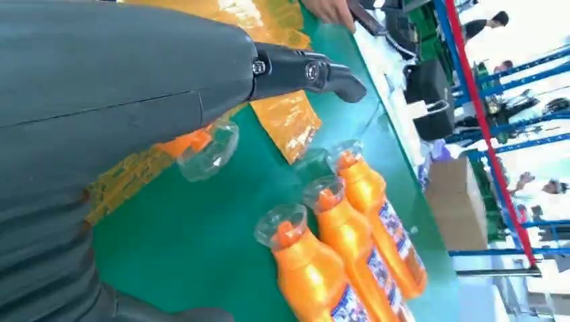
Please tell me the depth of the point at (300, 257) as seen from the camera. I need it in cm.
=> 28.9 centimetres.
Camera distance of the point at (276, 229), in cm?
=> 29.4 centimetres.
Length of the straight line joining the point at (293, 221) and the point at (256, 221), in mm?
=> 45 millimetres.
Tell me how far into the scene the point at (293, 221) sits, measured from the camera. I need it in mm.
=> 299 millimetres.
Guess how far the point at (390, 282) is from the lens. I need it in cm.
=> 38.8 centimetres.
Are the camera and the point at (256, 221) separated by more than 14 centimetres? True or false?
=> True.
